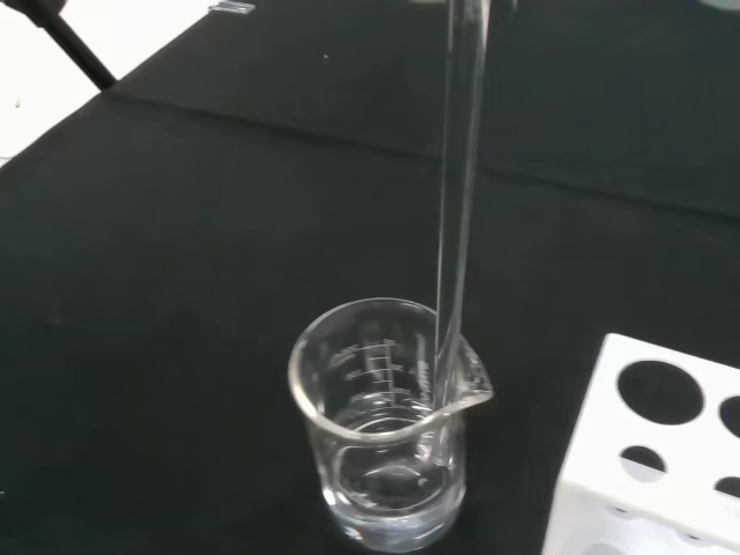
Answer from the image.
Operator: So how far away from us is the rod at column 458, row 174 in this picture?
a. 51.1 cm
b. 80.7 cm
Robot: a
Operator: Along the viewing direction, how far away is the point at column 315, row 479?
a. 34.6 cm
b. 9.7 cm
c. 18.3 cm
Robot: a
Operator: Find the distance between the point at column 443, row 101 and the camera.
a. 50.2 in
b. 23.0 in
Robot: b
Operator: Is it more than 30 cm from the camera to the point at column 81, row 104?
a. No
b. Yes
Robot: b
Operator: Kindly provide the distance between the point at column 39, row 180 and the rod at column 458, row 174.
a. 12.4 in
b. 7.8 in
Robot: a
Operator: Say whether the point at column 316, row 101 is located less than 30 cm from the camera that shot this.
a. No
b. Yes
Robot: a
